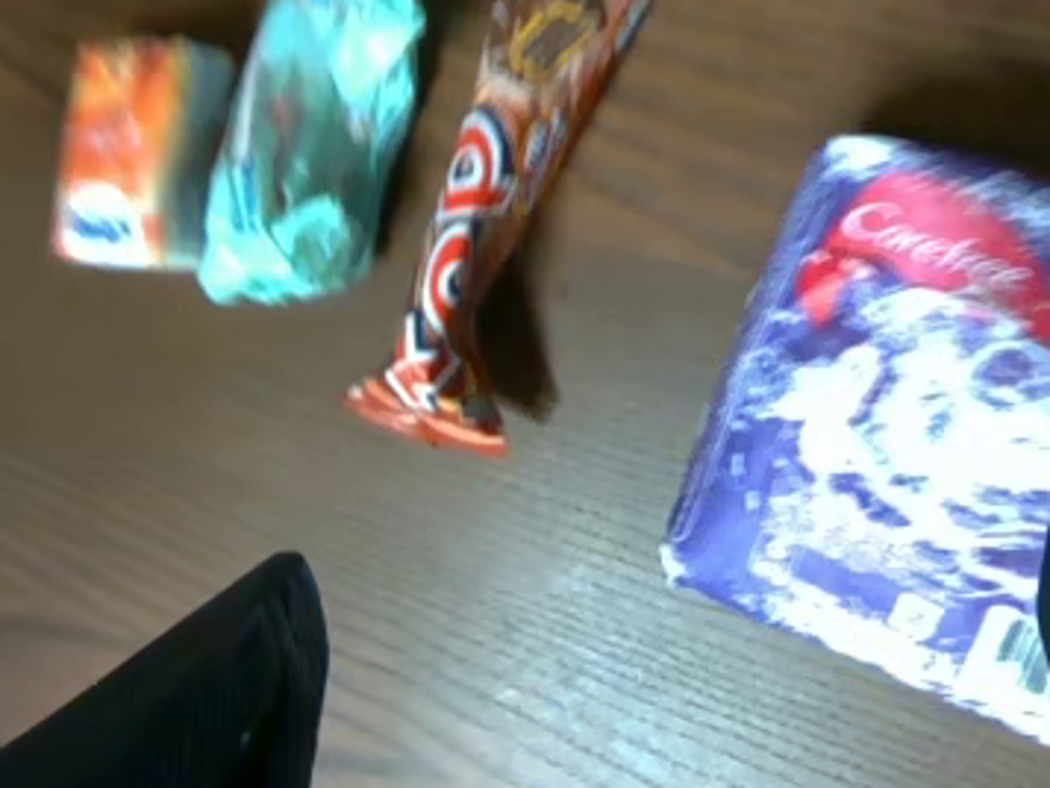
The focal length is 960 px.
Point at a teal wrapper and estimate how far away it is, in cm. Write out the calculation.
Pixel: (325, 98)
Edge pixels: (236, 102), (397, 148)
Span in pixels = sqrt((397 - 236)^2 + (148 - 102)^2) = 167 px
True span: about 4.9 cm
Distance = focal length * true span / span in pixels = 960 * 4.9 / 167 = 28.2 cm
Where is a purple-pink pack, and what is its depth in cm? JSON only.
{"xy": [1019, 360], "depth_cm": 20.7}
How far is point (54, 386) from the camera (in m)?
0.351
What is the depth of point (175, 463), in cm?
33.6
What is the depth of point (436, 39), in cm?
31.3
